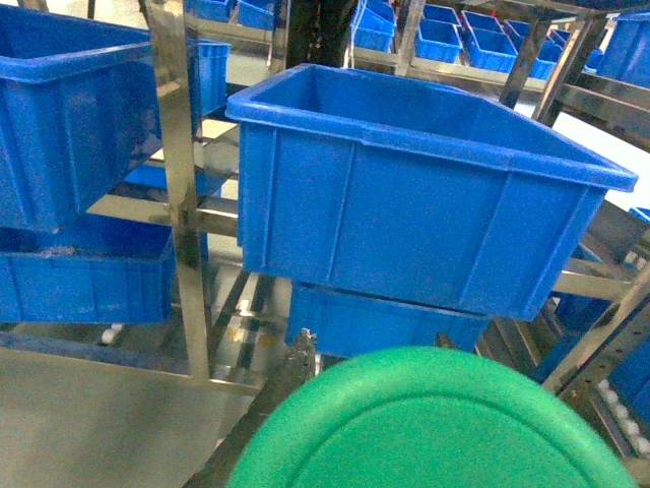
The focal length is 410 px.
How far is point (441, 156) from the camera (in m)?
0.33
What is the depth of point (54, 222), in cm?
42.8
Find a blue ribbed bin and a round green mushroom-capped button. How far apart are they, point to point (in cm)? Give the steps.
Blue ribbed bin: pixel (417, 207), depth ≈ 37.3 cm
Round green mushroom-capped button: pixel (432, 422), depth ≈ 7.1 cm
Offset across the image ≈ 9.3 cm
Depth offset = 37.3 - 7.1 = 30.2 cm
Straight-line distance = √(offset across the image² + depth offset²) = √(9.3² + 30.2²) = 31.6 cm
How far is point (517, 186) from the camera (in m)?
0.35
